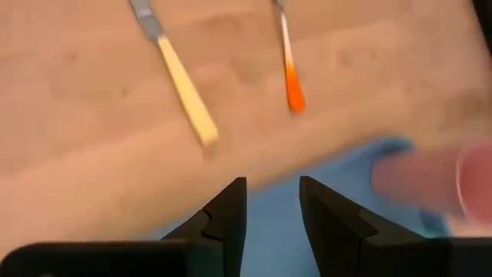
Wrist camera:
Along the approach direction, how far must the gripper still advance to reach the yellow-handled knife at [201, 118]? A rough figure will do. Approximately 0.15 meters.
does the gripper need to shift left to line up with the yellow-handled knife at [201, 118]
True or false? True
